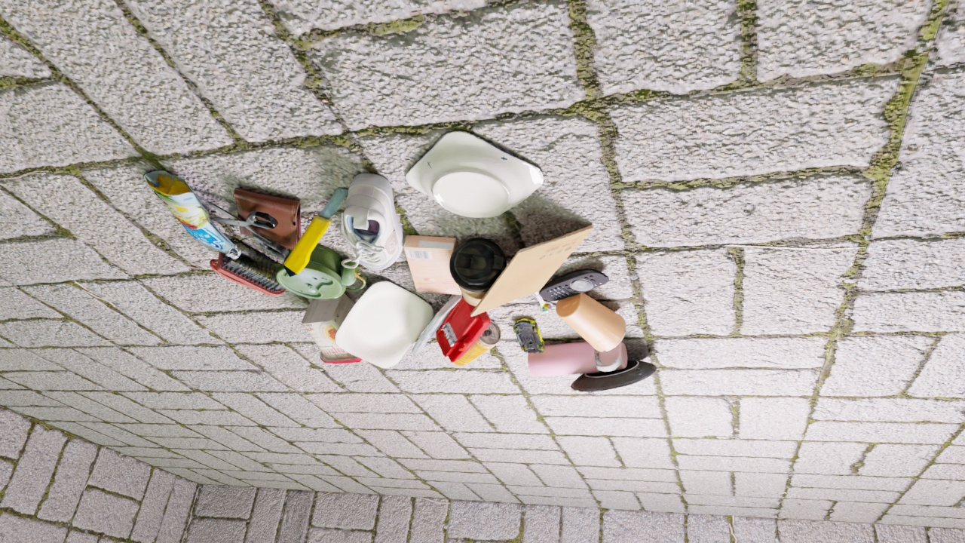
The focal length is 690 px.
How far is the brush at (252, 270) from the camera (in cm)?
125.8
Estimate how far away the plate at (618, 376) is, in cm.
142.6
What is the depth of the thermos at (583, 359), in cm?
141.6
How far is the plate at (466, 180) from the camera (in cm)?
97.2
